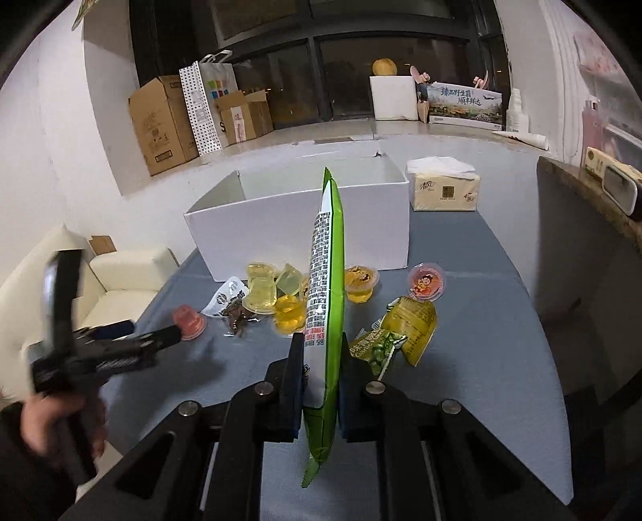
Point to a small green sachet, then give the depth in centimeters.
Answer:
(377, 344), 20.0 centimeters

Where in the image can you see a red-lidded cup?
(427, 281)

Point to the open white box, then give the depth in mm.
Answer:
[297, 228], 289 mm

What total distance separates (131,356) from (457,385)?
0.28 m

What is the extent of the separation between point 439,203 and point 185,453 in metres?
0.49

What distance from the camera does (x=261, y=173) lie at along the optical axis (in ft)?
1.46

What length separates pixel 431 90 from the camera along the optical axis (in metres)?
0.58

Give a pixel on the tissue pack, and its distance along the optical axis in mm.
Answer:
[443,190], 393 mm

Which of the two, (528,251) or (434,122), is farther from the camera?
(434,122)

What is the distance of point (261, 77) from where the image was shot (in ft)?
2.75

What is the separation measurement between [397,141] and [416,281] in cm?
39.5

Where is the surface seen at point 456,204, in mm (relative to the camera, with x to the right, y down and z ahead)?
(270, -139, 406)

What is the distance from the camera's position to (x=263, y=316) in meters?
0.29

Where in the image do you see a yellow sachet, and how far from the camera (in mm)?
(413, 320), 212 mm

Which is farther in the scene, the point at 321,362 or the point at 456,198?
the point at 456,198

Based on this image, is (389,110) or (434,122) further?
(389,110)

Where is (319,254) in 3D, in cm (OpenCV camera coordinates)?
(0.1, -1.0, 11.3)

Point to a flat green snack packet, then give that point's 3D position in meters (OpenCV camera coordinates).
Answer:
(327,289), at (0.005, 0.005, 0.103)

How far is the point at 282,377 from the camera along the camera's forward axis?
84 mm

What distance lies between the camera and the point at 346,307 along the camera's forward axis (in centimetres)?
28.4

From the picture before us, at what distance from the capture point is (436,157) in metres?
0.37

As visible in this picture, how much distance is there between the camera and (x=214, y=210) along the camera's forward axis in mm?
279

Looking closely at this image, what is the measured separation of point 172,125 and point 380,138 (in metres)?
0.75
